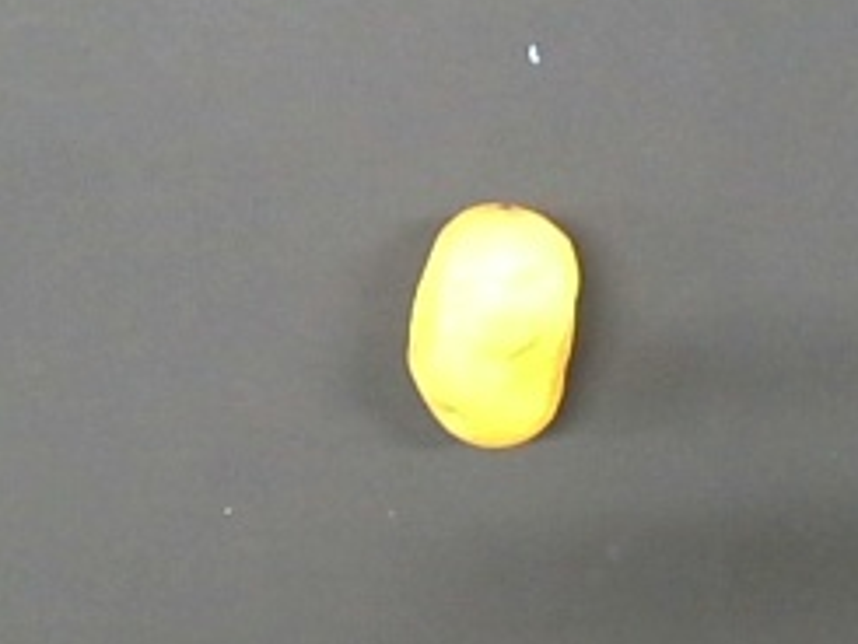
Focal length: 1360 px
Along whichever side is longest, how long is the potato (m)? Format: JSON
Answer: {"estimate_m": 0.09}
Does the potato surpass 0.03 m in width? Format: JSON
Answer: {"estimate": true}
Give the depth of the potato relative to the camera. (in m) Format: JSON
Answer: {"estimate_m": 0.48}
